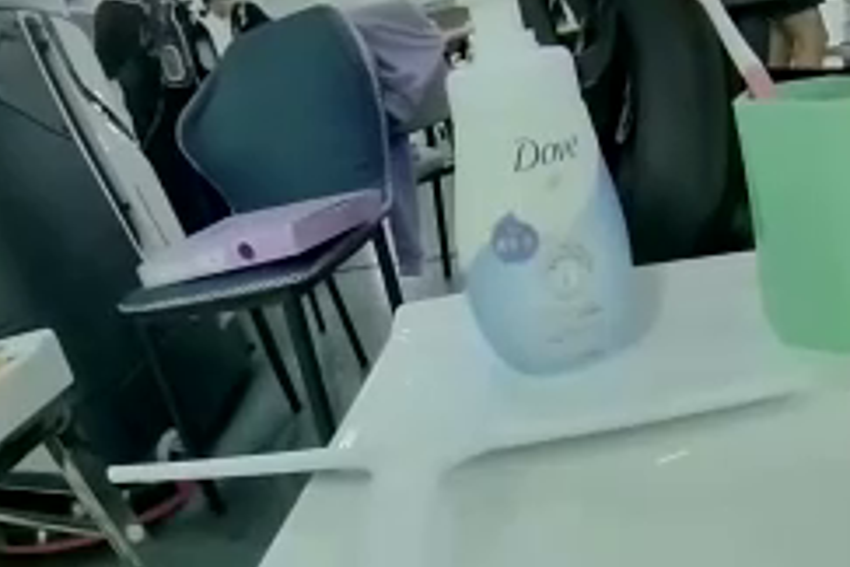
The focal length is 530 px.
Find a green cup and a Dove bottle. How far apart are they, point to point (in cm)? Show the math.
Green cup: pixel (834, 201), depth ≈ 14.1 cm
Dove bottle: pixel (540, 215), depth ≈ 17.5 cm
Gap in the image plane ≈ 9.5 cm
Depth gap = 17.5 - 14.1 = 3.4 cm
Distance = sqrt(gap in the image plane^2 + depth gap^2) = sqrt(9.5^2 + 3.4^2) = 10.1 cm
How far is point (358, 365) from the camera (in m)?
1.340
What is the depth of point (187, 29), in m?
1.769
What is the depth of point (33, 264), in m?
0.791
